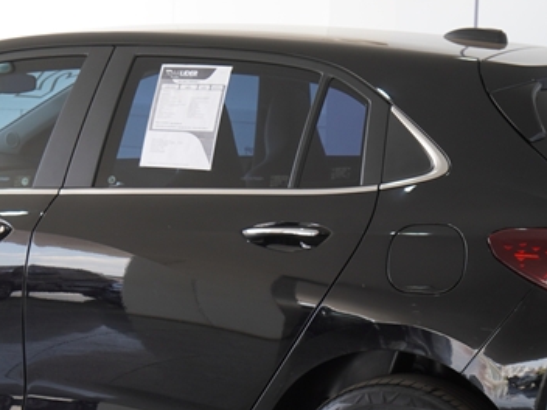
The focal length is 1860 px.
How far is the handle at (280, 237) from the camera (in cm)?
471.5
